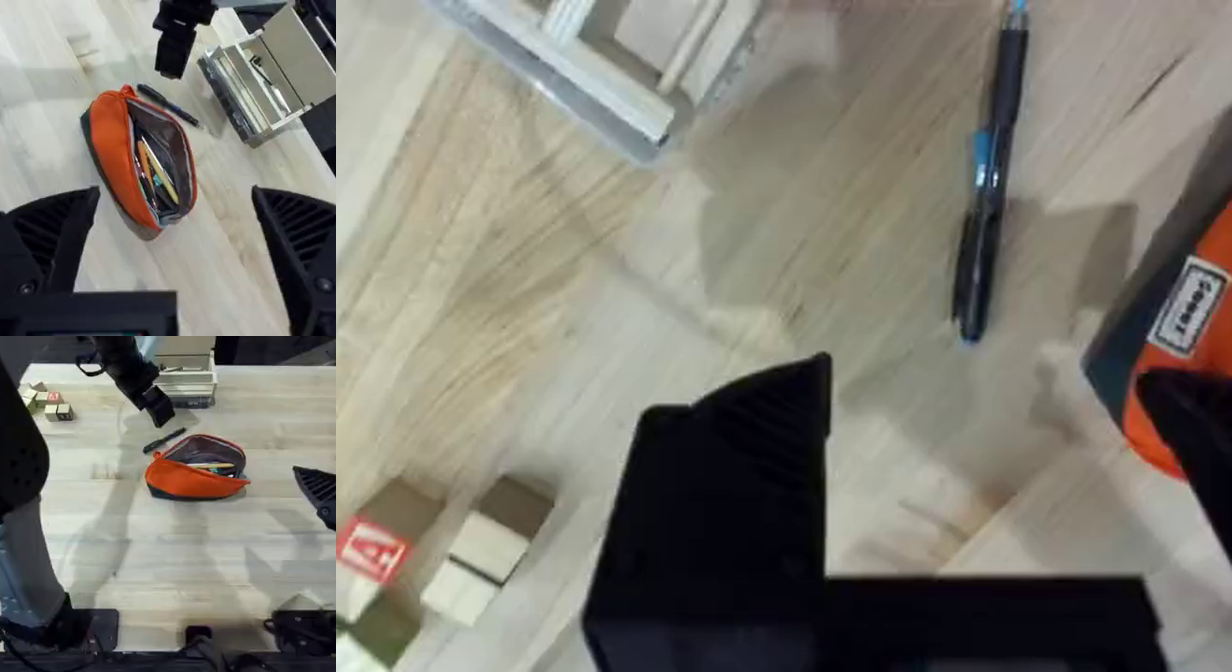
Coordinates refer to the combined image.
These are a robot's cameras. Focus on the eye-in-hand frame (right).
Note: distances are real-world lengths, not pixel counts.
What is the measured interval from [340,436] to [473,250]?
0.395 ft

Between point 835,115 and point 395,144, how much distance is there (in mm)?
181

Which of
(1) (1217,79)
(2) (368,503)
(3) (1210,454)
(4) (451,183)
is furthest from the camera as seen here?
(2) (368,503)

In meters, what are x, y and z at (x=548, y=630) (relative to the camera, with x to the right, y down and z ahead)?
(-0.127, 0.159, 0.377)

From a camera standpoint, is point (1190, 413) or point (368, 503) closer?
point (1190, 413)

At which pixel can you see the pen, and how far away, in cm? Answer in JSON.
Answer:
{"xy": [982, 183], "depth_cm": 27.6}

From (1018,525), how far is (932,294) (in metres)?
0.133

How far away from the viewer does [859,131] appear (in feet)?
0.912

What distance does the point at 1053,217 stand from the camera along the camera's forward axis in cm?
28.5

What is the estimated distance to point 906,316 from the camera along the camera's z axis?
30.4 centimetres

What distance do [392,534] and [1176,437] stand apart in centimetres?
32.7

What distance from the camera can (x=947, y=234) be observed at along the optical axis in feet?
0.952

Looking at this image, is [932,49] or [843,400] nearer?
[932,49]

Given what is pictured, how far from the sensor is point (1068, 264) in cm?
29.2

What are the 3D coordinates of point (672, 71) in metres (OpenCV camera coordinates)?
(-0.033, -0.079, 0.206)

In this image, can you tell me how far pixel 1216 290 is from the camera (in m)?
0.245

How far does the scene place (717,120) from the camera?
0.280 m

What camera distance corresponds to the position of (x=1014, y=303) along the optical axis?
0.981 ft
